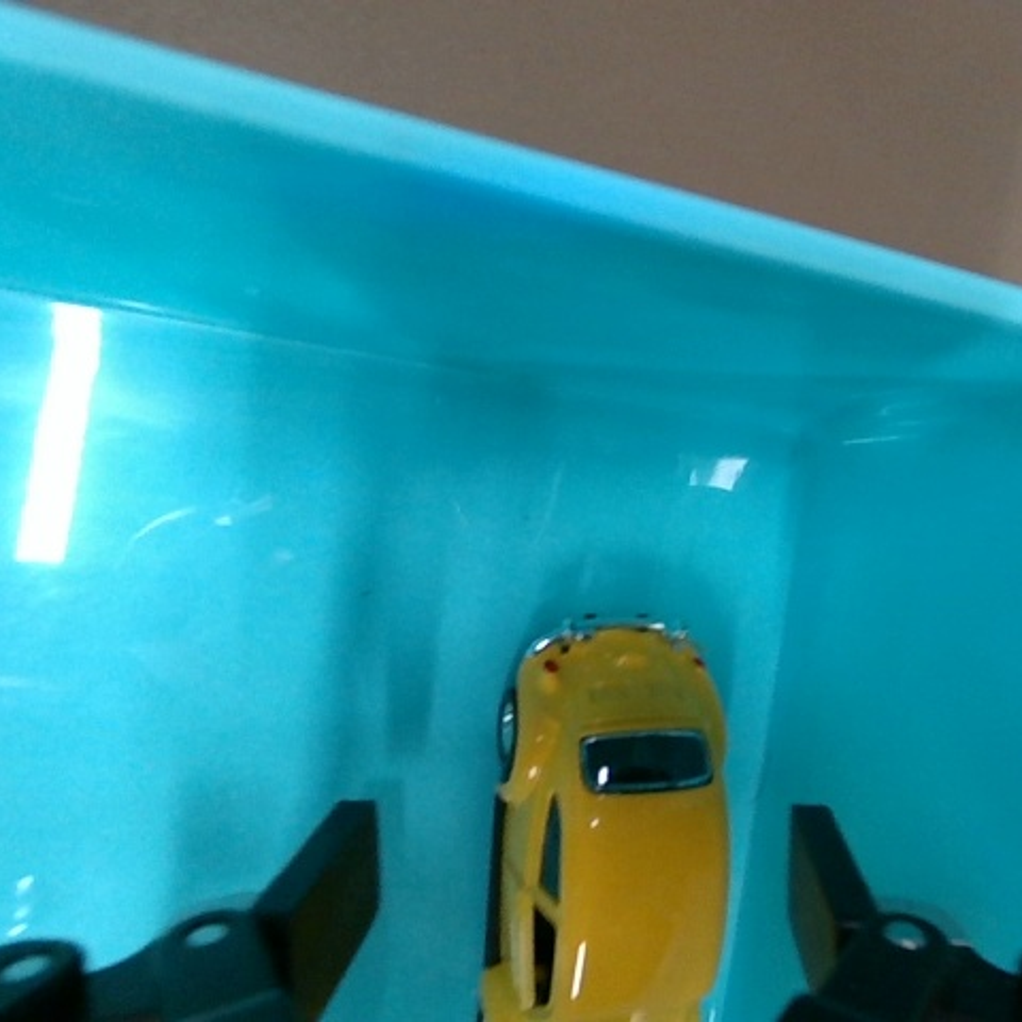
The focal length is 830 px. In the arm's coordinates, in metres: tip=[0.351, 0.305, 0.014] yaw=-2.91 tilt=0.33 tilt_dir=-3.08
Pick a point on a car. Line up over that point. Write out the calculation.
Car: pixel (610, 882)
Spot straight below the gripper: (585, 832)
Error right in the image ≈ 0.000 m
Error up in the image ≈ 0.000 m
Image right, in the arm's axes = (cos(yaw), sin(yaw)) = (cos(-2.91), sin(-2.91)) = (-0.973, -0.230)
Image up, in the arm's axes = (-sin(yaw), cos(yaw)) = (0.230, -0.973)
Move = error right · image right + error up · image up = 0.000 · (-0.973, -0.230) + 0.000 · (0.230, -0.973) = (0.000, 0.000) m
New position = tip + move = (0.351, 0.305) + (0.000, 0.000) = (0.351, 0.305) m
Length of the move = √(0.000² + 0.000²) = 0.000 m
Lined up before the move (within 0.02 m)? 0.000 < 0.02, so yes
